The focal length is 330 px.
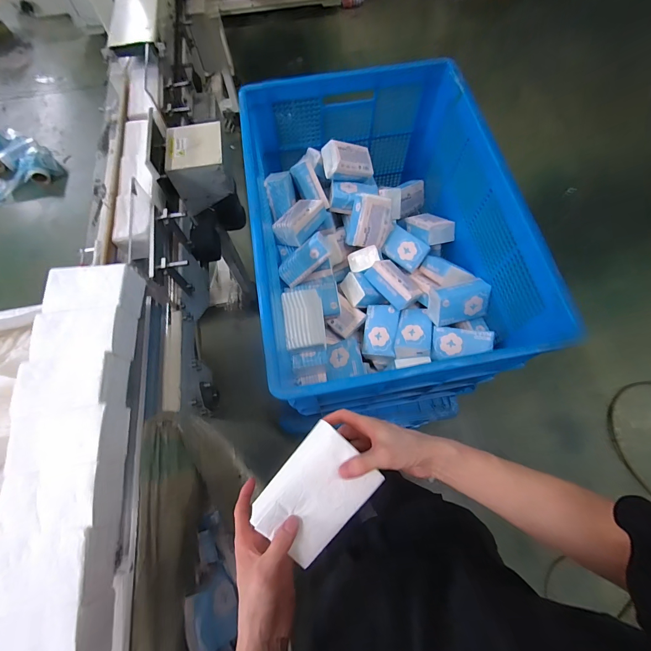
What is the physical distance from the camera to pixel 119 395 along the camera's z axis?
0.561m

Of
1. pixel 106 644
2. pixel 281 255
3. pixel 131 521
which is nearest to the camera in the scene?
pixel 106 644

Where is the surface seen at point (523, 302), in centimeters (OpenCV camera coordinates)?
(43.6, -5.0, 71.8)

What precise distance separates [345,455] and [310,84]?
957 mm

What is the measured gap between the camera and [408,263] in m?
0.964

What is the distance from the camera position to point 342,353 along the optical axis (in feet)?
2.747

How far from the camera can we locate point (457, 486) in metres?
0.401

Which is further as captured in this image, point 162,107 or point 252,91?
point 162,107

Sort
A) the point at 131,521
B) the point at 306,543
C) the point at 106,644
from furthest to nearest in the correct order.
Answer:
the point at 131,521 > the point at 106,644 > the point at 306,543

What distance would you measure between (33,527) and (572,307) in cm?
91.4

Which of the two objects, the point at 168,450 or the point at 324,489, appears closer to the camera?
the point at 324,489

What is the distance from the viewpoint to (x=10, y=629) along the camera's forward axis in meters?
0.410

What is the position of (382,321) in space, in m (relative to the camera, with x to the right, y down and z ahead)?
(0.158, -0.011, 0.899)

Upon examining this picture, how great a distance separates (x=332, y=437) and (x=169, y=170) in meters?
0.884

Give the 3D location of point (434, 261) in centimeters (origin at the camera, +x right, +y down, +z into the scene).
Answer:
(32.2, -18.8, 96.2)

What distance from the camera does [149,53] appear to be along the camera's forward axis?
103.7 cm

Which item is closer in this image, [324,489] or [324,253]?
[324,489]

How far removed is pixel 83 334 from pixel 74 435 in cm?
17.2

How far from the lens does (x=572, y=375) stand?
4.781ft

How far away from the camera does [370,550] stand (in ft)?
1.632

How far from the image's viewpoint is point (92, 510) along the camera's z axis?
0.456m

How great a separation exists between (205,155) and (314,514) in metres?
0.943

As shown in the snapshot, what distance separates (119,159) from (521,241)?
1.051 metres
